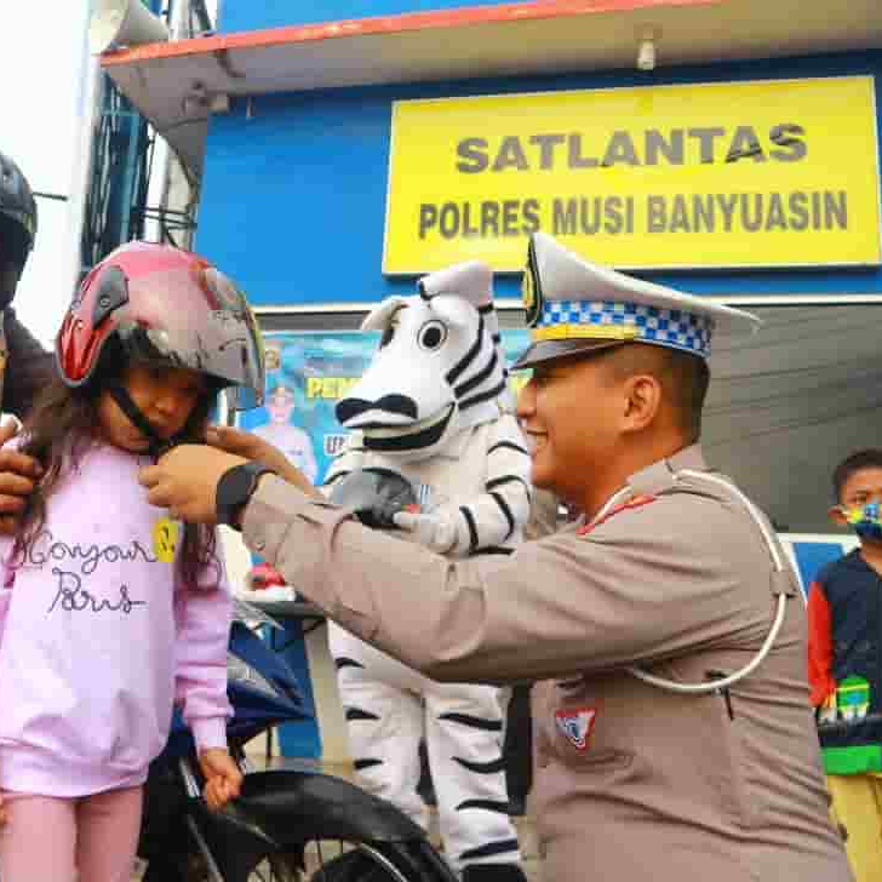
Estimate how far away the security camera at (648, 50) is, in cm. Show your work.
Opposite edges: (650, 29), (644, 71)
Actual size: about 25.1 cm
Apparent size = sqrt((650 - 644)^2 + (71 - 29)^2) = 42 px
Focal length: about 1040 px
Distance = focal length * actual size / apparent size = 1040 * 25.1 / 42 = 621.5 cm
